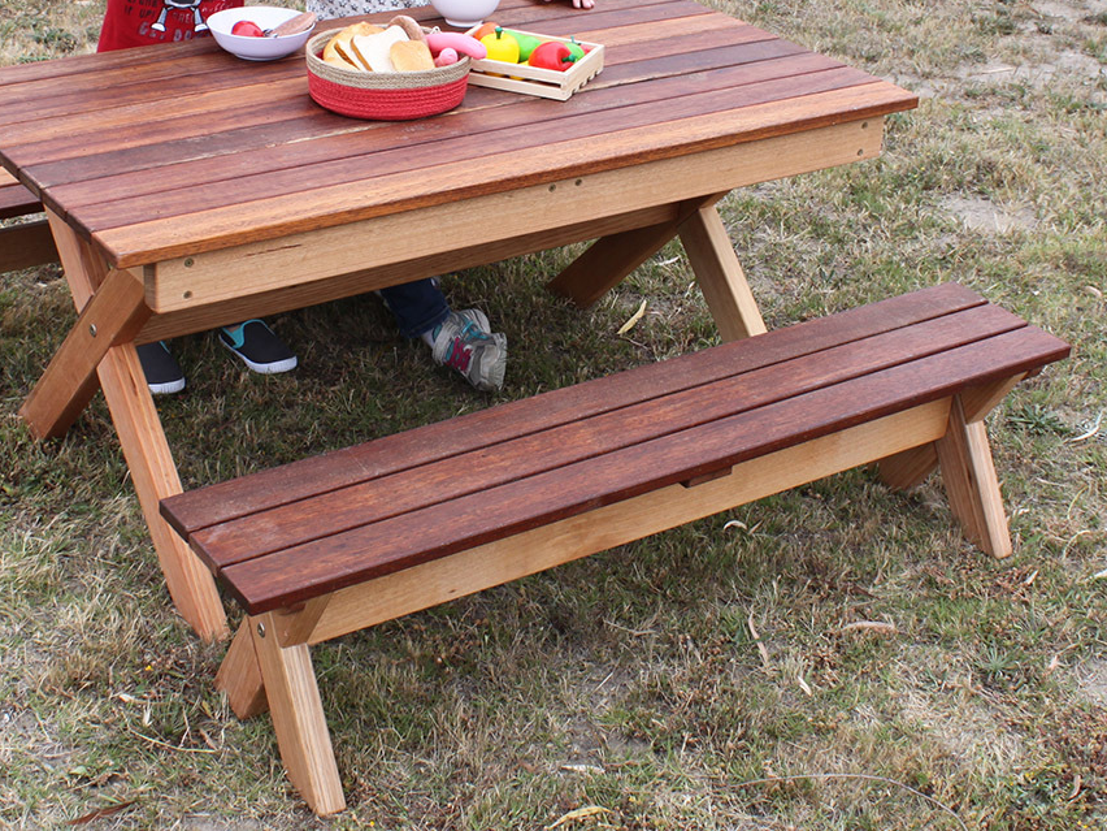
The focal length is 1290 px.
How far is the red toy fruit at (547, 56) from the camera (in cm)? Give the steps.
Edges: (527, 62), (572, 62)
Actual size ≈ 8.8 cm
Size in pixels = 572 − 527 = 45 px
Depth = focal length × actual size / size in pixels = 1290 × 8.8 / 45 = 252.3 cm
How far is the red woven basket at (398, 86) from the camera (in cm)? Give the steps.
Edges: (305, 62), (465, 94)
Actual size ≈ 30.0 cm
Size in pixels = √((465 − 305)² + (94 − 62)²) = 163 px
Depth = focal length × actual size / size in pixels = 1290 × 30.0 / 163 = 237.4 cm
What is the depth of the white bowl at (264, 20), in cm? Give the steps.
Edges: (212, 35), (309, 30)
Actual size ≈ 20.1 cm
Size in pixels = √((309 − 212)² + (35 − 30)²) = 97 px
Depth = focal length × actual size / size in pixels = 1290 × 20.1 / 97 = 267.3 cm
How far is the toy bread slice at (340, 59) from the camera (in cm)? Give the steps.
Edges: (331, 39), (359, 71)
Actual size ≈ 8.1 cm
Size in pixels = √((359 − 331)² + (71 − 39)²) = 43 px
Depth = focal length × actual size / size in pixels = 1290 × 8.1 / 43 = 243.0 cm
